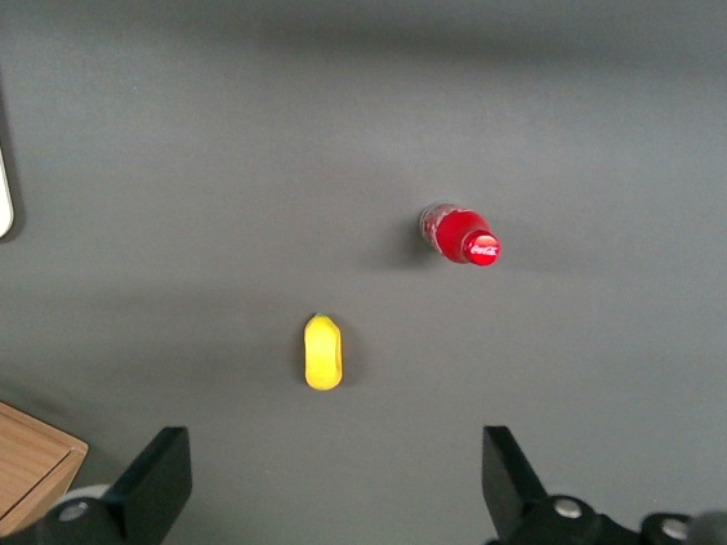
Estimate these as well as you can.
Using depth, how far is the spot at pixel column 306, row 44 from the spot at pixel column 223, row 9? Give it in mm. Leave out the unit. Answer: 91
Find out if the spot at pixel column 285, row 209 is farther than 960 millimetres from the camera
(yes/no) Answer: no
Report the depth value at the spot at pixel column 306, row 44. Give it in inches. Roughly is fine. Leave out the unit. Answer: 22
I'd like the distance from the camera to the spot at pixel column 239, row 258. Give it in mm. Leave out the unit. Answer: 594
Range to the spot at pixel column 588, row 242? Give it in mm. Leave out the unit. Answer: 612
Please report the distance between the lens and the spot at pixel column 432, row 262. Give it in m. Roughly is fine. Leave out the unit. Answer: 0.62
